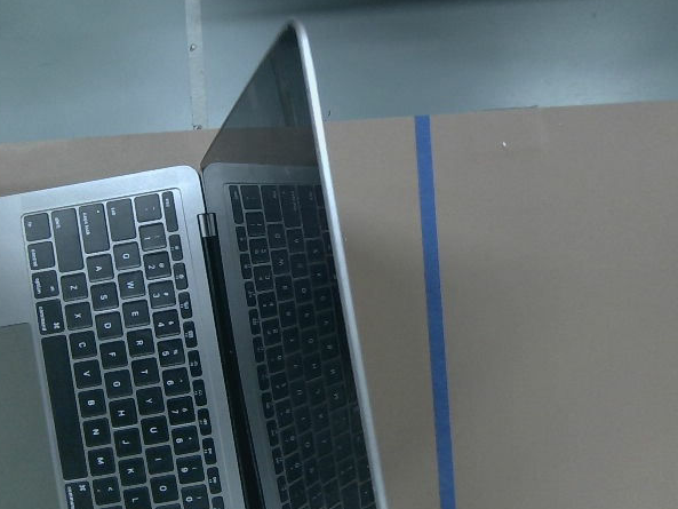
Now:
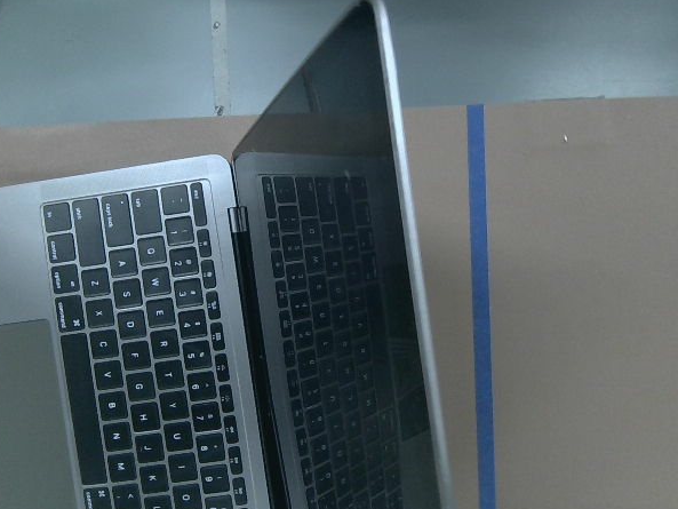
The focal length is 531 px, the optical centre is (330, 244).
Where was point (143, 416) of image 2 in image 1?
[121, 412]
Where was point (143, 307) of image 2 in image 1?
[119, 308]
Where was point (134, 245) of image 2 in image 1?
[110, 251]
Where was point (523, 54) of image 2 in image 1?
[488, 71]
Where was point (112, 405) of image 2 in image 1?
[91, 402]
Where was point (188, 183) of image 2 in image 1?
[159, 192]
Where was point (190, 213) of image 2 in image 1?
[162, 220]
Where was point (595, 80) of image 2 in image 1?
[557, 94]
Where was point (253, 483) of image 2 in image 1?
[226, 472]
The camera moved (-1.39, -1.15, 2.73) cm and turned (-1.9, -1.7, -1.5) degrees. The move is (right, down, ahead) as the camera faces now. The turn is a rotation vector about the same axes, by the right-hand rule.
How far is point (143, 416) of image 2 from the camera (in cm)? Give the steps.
In image 1: (121, 412)
Lens distortion: small
With the camera's turn undone = (121, 412) rotated by (1.9, 1.7, 1.5) degrees = (137, 386)
Parallax in y = 386 - 416 = -30 px
Pixels from centre = 386 - 244 = 142 px
Depth = (focal length × move down - pixels from centre × move ahead) / parallax = (531 × (-1.15) - 142 × 2.73) / (-30) = (-610.65 - 387.66) / (-30) = -998.31 / (-30) = 33.3 cm
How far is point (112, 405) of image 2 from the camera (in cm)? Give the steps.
In image 1: (91, 402)
Lens distortion: small
With the camera's turn undone = (91, 402) rotated by (1.9, 1.7, 1.5) degrees = (108, 375)
Parallax in y = 375 - 405 = -30 px
Pixels from centre = 375 - 244 = 131 px
Depth = (focal length × move down - pixels from centre × move ahead) / parallax = (531 × (-1.15) - 131 × 2.73) / (-30) = (-610.65 - 357.63) / (-30) = -968.28 / (-30) = 32.3 cm
